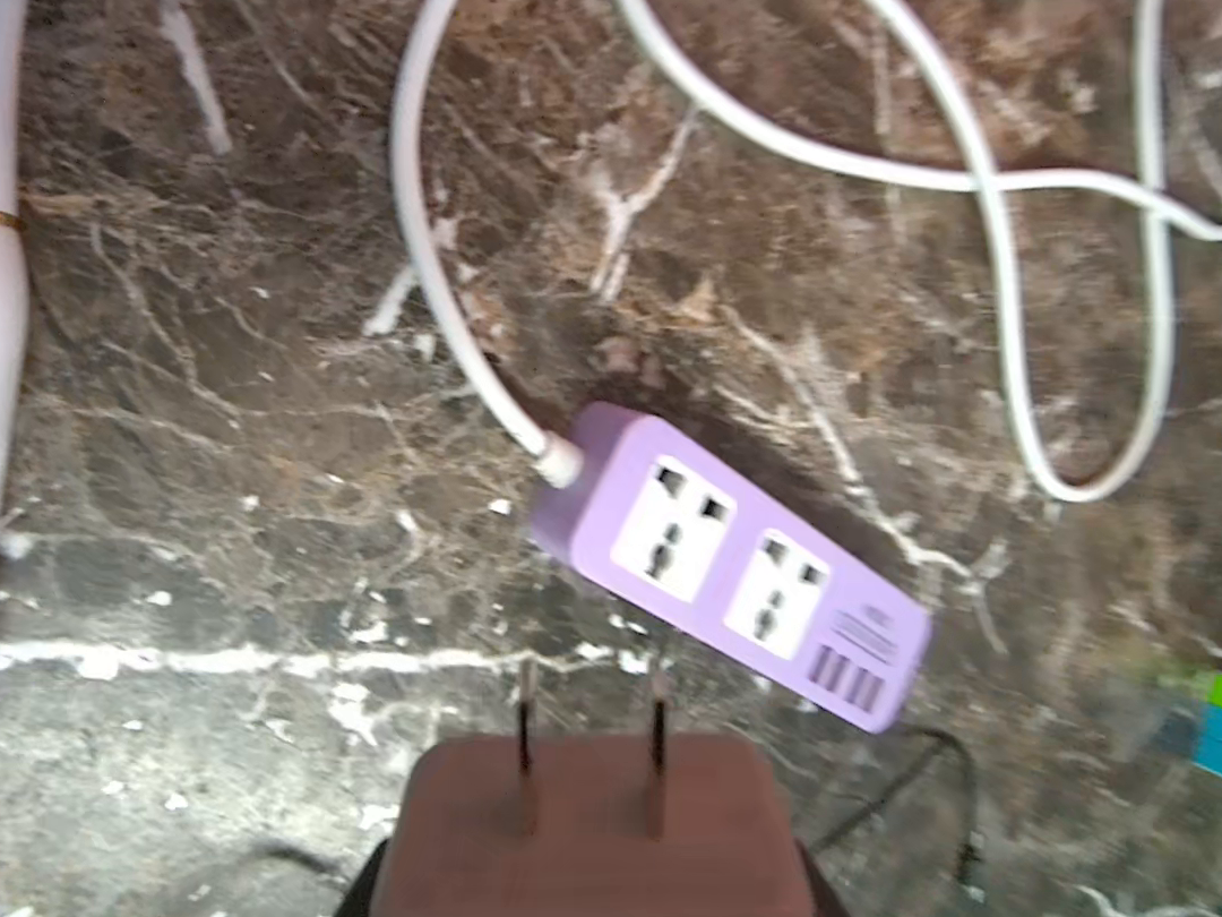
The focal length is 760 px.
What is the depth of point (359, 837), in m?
0.23
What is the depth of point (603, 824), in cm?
7.4
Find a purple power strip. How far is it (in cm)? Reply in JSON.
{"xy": [659, 528], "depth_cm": 22.9}
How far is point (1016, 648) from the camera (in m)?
0.37
